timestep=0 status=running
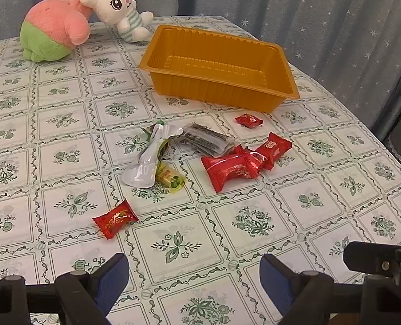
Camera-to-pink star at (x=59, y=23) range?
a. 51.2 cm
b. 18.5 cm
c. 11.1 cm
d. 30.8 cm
a
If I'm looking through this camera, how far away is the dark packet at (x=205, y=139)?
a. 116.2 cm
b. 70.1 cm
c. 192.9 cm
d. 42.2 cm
d
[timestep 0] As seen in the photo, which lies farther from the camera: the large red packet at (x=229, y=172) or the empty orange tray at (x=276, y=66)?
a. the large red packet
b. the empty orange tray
b
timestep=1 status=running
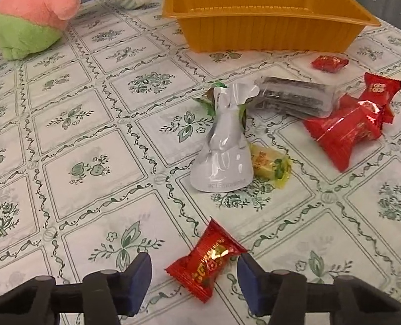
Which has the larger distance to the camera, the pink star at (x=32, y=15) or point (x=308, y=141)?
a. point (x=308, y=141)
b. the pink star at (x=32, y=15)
b
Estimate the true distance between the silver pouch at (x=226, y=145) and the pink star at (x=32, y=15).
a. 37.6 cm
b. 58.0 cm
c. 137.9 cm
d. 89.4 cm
a
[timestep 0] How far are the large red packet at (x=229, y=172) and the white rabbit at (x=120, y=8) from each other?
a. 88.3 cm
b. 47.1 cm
b
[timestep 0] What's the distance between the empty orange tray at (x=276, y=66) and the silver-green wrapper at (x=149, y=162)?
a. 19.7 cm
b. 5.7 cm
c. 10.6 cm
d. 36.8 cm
d
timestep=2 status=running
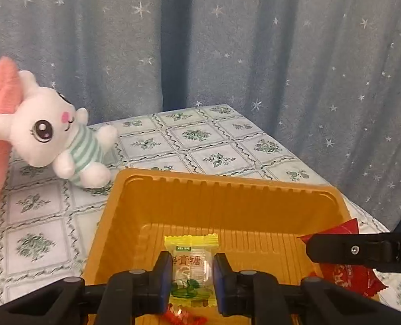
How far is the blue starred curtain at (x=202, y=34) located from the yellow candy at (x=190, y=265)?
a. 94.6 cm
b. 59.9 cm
b
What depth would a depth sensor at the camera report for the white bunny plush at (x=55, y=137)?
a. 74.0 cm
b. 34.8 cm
b
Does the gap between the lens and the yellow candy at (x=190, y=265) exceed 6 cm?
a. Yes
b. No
a
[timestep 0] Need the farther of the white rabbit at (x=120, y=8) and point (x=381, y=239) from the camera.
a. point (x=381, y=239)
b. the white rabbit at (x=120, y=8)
b
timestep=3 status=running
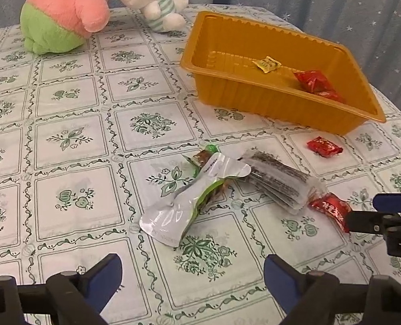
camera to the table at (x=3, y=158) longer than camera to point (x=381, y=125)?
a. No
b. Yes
a
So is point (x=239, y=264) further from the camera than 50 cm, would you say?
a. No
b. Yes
a
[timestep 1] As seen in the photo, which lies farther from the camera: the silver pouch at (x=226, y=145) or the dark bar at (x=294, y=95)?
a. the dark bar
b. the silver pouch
a
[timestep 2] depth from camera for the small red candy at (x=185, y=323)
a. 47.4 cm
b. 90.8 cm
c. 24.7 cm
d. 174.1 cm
c
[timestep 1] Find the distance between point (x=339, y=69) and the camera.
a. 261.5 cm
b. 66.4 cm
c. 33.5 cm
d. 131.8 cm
c
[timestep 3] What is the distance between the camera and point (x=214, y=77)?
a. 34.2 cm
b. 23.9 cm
a
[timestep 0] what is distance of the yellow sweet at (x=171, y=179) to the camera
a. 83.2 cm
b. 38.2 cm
b
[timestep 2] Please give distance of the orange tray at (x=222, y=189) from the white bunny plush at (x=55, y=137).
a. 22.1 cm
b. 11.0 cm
a
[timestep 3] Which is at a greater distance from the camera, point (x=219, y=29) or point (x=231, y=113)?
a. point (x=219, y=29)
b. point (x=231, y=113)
a
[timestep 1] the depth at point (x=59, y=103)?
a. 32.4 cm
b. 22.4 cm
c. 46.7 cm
a
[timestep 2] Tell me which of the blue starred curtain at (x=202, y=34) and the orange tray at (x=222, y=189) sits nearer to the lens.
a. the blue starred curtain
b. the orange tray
b
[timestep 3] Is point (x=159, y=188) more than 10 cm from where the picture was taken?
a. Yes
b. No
a
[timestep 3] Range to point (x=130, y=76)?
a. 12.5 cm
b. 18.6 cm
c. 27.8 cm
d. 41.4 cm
d
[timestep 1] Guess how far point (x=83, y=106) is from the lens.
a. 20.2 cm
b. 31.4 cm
b
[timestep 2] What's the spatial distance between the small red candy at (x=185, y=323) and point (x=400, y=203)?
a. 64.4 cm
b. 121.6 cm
b
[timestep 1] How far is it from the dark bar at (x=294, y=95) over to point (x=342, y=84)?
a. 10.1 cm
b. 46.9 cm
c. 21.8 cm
a
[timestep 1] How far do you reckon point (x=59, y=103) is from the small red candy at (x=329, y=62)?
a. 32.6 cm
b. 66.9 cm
a
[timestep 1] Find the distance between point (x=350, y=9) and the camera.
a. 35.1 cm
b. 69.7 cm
a
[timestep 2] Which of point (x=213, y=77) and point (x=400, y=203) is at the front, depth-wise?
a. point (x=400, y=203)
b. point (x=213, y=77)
b
